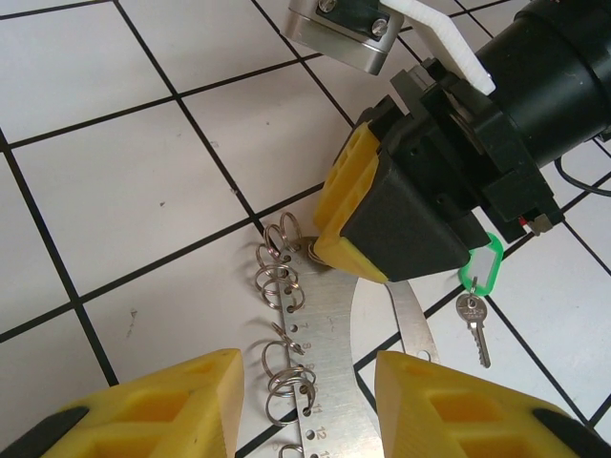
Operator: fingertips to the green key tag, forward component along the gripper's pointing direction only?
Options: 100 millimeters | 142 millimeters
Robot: 142 millimeters
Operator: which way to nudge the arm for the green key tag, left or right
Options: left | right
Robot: right
